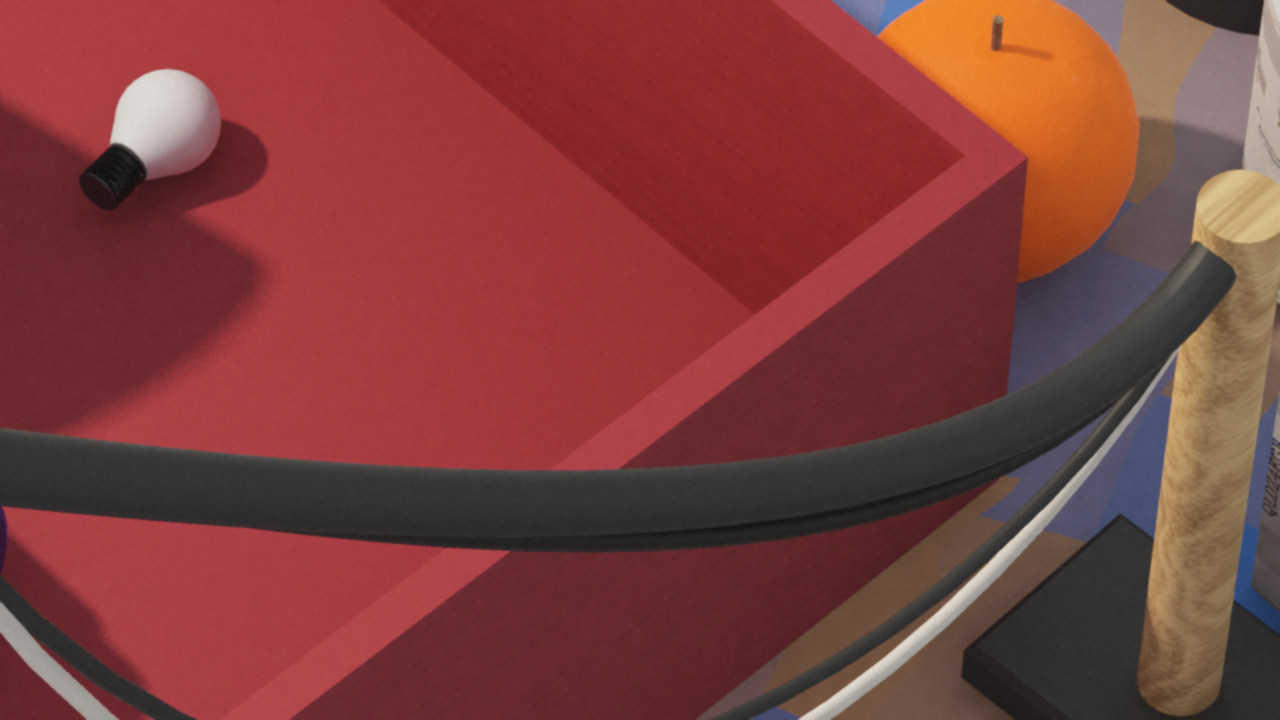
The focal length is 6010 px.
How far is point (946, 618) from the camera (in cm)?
122.4
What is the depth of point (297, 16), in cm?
148.6
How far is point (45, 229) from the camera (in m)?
1.446
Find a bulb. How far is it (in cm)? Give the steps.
Location: (154, 136)
Endpoints: (96, 159), (214, 98)
Size in pixels = √((214 − 96)² + (159 − 98)²) = 133 px
True size ≈ 3.2 cm
Depth = focal length × true size / size in pixels = 6010 × 3.2 / 133 = 144.6 cm
